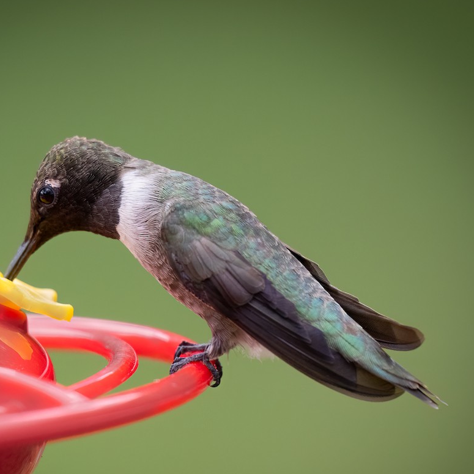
Prompt: How far away does the perched hummingbird at (220, 269) sit from the point where this was shot? Answer in centimetres.
Response: Roughly 21.7 centimetres.

Prompt: So how far away from us is point (263, 271) in this picture? Answer in centimetres.
Response: Roughly 22.0 centimetres.

Prompt: Between point (128, 182) and the perched hummingbird at (220, 269), how far is it? Answer in centimetres.
Response: Roughly 2.7 centimetres.

Prompt: Depth to point (134, 226), please. Answer in centimetres.
Response: Roughly 22.6 centimetres.

Prompt: Guess how far point (90, 170) is from the lens. Answer in centimetres.
Response: Roughly 23.2 centimetres.

Prompt: distance from camera to point (128, 182)? Answer in centimetres.
Response: Roughly 23.2 centimetres.

Prompt: Measure the straight-line distance from point (263, 271) to point (134, 226). Answer in centimetres.
Response: Roughly 2.5 centimetres.

